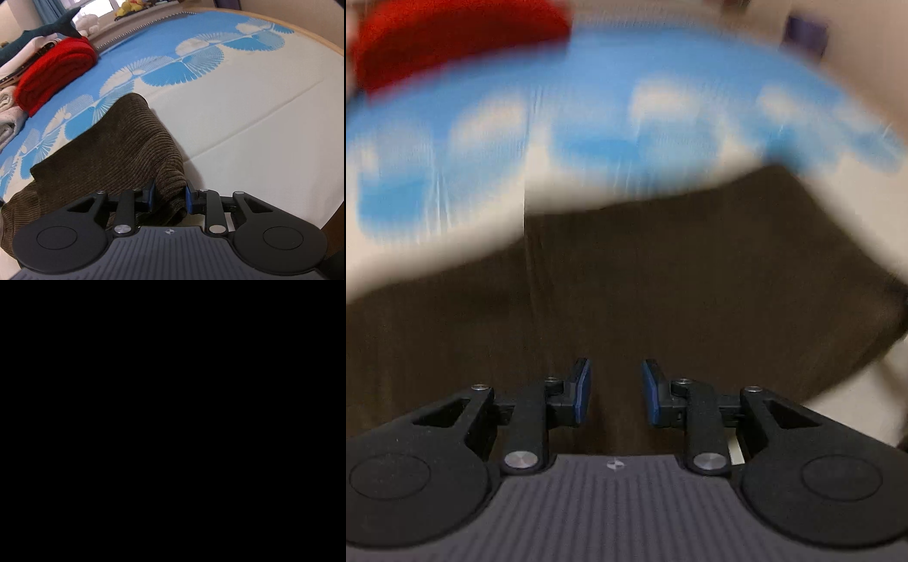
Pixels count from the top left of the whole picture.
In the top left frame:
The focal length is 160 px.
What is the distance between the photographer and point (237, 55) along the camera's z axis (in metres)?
0.379

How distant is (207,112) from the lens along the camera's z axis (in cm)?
28.5

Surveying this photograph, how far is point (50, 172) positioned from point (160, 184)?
0.260 m

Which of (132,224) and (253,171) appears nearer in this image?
(132,224)

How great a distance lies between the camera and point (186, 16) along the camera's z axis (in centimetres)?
87.4

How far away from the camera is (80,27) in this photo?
0.931 metres

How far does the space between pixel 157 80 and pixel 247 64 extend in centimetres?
24.5

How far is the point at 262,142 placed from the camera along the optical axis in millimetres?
213

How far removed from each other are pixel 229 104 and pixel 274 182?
0.166 meters

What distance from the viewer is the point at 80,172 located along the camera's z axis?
0.234 meters

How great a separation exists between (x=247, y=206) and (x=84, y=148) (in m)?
0.263

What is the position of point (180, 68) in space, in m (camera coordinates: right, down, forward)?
(0.025, -0.217, 0.418)

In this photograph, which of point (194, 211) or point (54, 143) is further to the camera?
point (54, 143)

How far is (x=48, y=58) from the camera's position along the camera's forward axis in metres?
0.584

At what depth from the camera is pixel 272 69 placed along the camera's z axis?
11.94 inches

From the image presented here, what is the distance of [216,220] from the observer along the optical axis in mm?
64

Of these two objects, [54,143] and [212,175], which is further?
[54,143]

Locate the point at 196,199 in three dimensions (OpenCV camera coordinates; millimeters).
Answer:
(16, 34, 95)

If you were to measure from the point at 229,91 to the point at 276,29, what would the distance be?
0.514 metres

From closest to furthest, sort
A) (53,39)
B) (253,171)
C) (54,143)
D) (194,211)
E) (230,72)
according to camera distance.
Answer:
(194,211) → (253,171) → (230,72) → (54,143) → (53,39)

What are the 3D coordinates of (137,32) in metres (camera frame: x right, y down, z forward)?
(-0.237, -0.790, 0.920)

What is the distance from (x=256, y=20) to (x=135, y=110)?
77.3 cm

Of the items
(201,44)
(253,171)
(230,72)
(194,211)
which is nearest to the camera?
(194,211)
